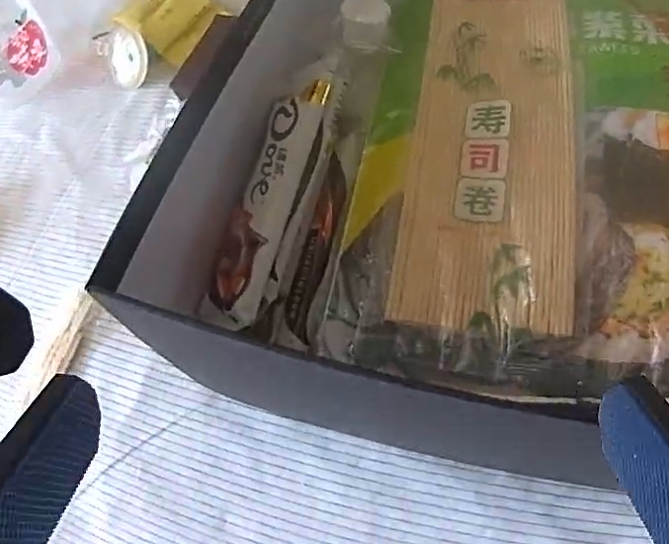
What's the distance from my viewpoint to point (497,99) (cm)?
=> 28.4 cm
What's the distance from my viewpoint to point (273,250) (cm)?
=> 26.2 cm
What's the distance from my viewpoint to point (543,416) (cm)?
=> 15.8 cm
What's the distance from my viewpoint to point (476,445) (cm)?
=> 21.8 cm
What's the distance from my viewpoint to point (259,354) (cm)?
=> 19.2 cm
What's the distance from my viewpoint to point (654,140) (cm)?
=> 25.3 cm
